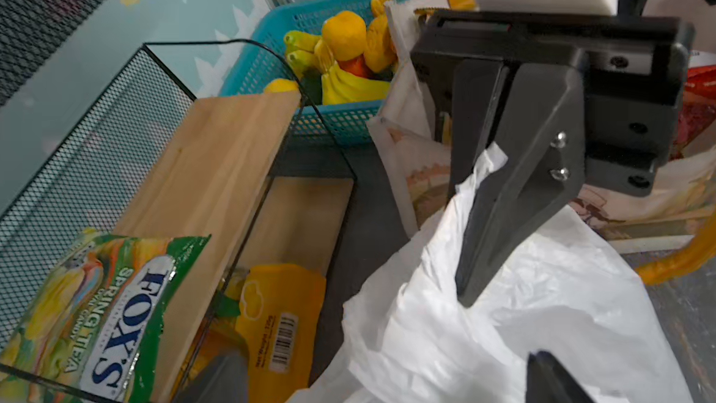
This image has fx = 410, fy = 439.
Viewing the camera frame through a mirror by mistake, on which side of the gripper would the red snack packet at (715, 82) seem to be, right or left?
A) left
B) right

A) left

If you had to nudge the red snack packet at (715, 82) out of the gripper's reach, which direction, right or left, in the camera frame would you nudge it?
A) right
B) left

A) right

